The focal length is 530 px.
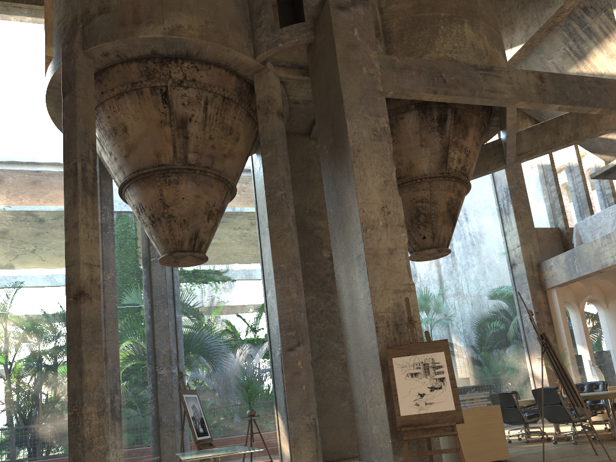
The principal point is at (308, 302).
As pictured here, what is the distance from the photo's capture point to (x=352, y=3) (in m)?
7.39

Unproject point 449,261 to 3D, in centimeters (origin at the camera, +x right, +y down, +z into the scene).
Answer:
(1495, -427, 5578)

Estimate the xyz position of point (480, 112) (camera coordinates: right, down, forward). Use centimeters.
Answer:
(324, -356, 991)

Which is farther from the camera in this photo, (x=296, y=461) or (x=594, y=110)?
(x=594, y=110)

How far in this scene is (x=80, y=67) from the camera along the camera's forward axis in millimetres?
7521

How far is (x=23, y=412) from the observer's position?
115ft

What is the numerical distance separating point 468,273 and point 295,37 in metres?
50.4

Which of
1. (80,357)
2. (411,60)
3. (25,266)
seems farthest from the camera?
(25,266)

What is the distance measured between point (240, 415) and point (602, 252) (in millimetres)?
33975

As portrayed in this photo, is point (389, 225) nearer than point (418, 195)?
Yes

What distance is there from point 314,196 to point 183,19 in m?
3.98

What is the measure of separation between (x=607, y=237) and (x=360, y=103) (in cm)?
765

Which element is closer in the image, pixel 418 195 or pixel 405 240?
pixel 405 240

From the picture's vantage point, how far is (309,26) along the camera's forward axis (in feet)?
26.0

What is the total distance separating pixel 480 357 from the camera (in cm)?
5352

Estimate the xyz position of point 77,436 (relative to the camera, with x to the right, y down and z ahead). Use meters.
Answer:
(-2.81, 1.64, 6.46)

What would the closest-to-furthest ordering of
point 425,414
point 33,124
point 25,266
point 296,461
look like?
point 425,414, point 296,461, point 33,124, point 25,266

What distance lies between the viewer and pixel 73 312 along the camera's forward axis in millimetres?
6803

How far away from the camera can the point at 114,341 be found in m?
9.71

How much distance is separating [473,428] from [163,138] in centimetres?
619

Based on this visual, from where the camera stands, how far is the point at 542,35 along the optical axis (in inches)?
515

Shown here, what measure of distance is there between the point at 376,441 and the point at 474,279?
167ft

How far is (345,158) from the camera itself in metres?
6.98
